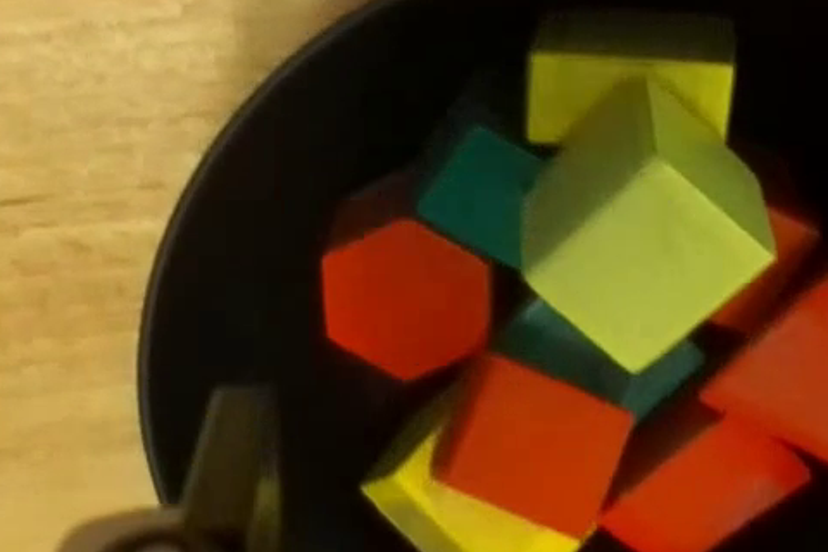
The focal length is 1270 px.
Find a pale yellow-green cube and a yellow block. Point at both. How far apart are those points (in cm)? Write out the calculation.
Pale yellow-green cube: at (646, 228), depth ~ 21.3 cm
Yellow block: at (597, 73), depth ~ 23.2 cm
Difference in the image plane ~ 3.0 cm
Depth difference = 23.2 - 21.3 = 1.9 cm
Distance = sqrt(difference in the image plane**2 + depth difference**2) = sqrt(3.0**2 + 1.9**2) = 3.6 cm
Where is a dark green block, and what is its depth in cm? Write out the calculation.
Pixel: (480, 194)
Edges: (458, 242), (516, 144)
Size in pixels = sqrt((516 - 458)**2 + (242 - 144)**2) = 114 px
Physical size ~ 2.3 cm
Distance = focal length * physical size / size in pixels = 1270 * 2.3 / 114 = 25.6 cm
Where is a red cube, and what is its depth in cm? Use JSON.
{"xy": [539, 447], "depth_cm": 25.5}
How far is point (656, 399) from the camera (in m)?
0.272
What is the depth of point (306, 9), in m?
0.274
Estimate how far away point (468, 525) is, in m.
0.269
